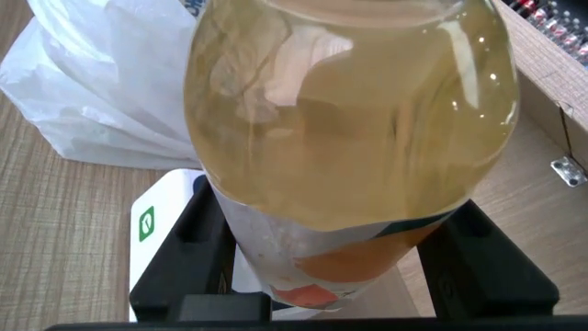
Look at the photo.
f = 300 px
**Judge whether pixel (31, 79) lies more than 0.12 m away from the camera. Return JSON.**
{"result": true}

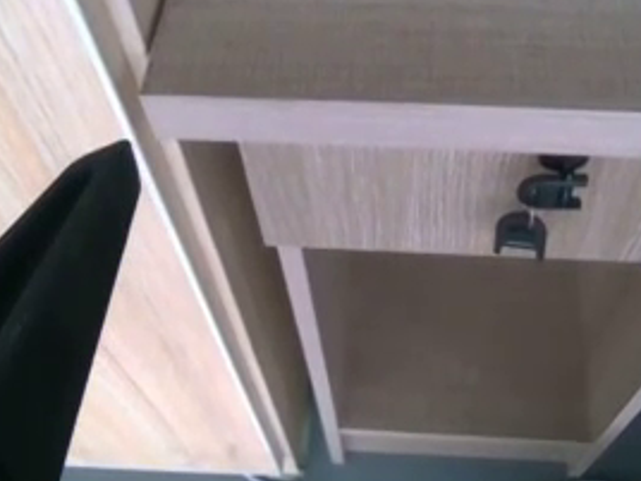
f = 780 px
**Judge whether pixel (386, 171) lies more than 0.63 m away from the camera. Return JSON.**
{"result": false}

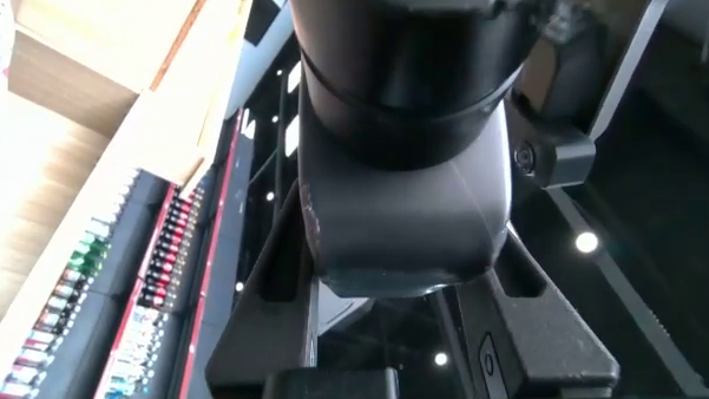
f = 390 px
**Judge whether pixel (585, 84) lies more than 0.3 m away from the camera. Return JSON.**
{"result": false}

